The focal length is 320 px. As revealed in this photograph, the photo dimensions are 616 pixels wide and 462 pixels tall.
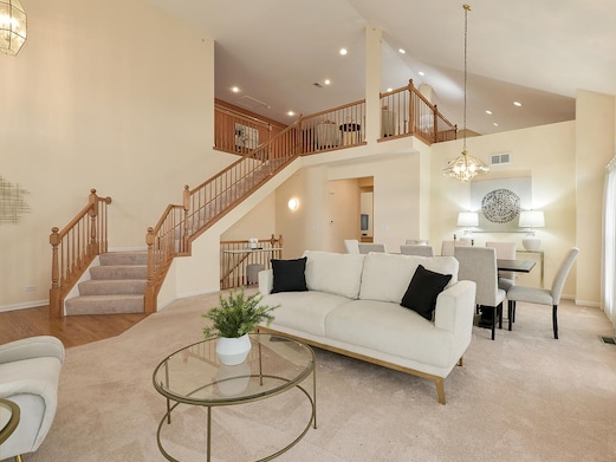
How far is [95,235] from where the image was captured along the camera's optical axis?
17.5 feet

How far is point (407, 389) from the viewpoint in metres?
2.34

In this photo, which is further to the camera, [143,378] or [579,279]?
[579,279]

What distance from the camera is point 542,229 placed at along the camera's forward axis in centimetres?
527

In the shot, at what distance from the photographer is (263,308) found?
199cm

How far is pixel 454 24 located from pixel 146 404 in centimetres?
546

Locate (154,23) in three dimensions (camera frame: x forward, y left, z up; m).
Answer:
(6.16, 2.90, 3.96)

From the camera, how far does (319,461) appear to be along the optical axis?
165 cm

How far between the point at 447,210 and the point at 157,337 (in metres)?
5.44

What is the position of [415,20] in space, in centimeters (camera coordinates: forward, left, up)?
(481, -168, 327)

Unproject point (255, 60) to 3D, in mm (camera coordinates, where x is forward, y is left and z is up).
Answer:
(7722, 1235, 4122)

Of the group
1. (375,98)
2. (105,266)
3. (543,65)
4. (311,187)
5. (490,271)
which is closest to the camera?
(490,271)

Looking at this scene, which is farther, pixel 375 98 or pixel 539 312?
pixel 375 98

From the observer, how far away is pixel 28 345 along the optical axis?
1988mm

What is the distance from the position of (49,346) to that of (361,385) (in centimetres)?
206

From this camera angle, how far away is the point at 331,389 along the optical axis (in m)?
2.36

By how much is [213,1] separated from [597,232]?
24.9 feet

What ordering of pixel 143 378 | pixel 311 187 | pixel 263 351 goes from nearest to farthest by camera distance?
pixel 263 351
pixel 143 378
pixel 311 187

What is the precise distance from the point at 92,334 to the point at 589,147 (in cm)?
708

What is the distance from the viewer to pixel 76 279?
15.7ft

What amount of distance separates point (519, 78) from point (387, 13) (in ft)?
7.95

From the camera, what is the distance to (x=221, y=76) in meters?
8.37

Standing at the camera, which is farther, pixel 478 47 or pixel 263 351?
pixel 478 47
